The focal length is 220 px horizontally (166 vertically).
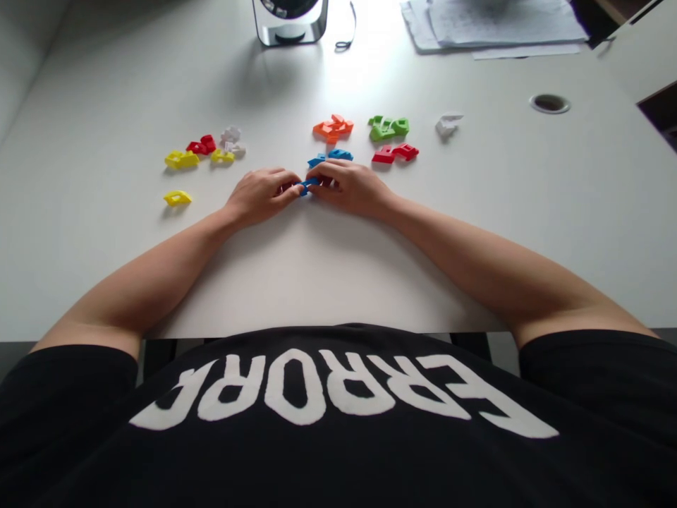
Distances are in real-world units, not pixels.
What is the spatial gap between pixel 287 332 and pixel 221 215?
222mm

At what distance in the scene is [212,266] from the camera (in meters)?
0.28

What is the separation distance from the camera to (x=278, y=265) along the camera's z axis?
11.87 inches

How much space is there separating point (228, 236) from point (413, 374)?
30.2cm

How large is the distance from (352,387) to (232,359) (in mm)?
135

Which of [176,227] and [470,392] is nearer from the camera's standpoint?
[470,392]

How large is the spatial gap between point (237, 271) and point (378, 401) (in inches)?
9.10

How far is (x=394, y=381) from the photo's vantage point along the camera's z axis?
218mm

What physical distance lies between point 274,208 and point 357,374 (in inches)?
10.77

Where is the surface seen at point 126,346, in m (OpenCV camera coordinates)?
(-0.229, 0.136, 0.195)

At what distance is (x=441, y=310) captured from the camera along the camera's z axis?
335 mm

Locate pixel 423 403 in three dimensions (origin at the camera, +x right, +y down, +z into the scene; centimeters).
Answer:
(6.1, 14.8, 18.6)

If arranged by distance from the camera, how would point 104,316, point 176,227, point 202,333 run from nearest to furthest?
point 104,316, point 202,333, point 176,227

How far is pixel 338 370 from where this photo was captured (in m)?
0.22

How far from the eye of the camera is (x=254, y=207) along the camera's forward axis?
0.28m

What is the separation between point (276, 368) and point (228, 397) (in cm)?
6.1

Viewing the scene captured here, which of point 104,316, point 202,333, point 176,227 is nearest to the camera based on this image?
point 104,316

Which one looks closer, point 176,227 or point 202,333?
point 202,333

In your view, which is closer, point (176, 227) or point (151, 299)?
point (151, 299)

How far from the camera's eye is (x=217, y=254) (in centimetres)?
29.1

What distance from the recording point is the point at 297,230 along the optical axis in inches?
13.10

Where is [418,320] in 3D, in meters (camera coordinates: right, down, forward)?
(0.099, 0.114, 0.320)

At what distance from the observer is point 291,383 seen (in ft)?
0.66
